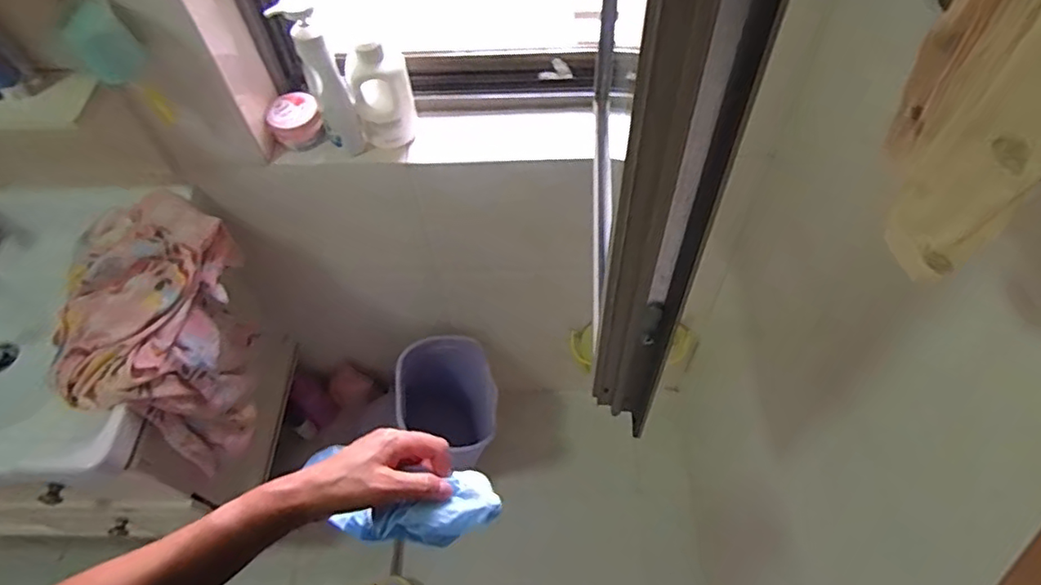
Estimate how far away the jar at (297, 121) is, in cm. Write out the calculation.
Edge pixels: (294, 91), (294, 151)
Physical size ≈ 9.7 cm
Apparent size = 151 - 91 = 60 px
Focal length ≈ 610 px
Depth = focal length · physical size / apparent size = 610 · 9.7 / 60 = 98.6 cm
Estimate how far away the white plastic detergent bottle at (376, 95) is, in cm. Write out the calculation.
Edge pixels: (368, 41), (395, 148)
Physical size ≈ 17.4 cm
Apparent size = √((395 - 368)² + (148 - 41)²) = 110 px
Depth = focal length · physical size / apparent size = 610 · 17.4 / 110 = 96.5 cm
